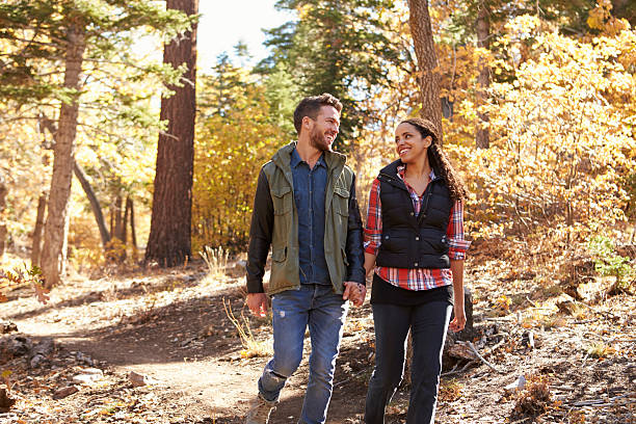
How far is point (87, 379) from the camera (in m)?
5.98
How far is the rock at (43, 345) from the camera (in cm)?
715.6
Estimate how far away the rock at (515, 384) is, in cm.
431.2
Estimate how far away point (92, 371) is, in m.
6.25
